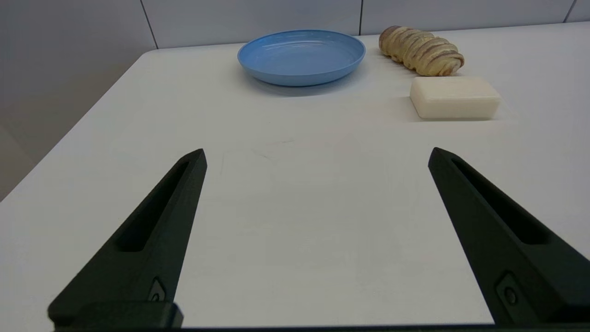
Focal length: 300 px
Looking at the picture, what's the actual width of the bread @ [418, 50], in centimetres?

The bread @ [418, 50]: about 6.0 cm.

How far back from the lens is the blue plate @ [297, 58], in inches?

The camera is 19.9 in from the blue plate @ [297, 58].

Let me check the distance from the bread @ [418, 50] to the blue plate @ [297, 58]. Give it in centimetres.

19.3 cm

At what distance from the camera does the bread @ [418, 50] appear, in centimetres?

43.0 cm or so.

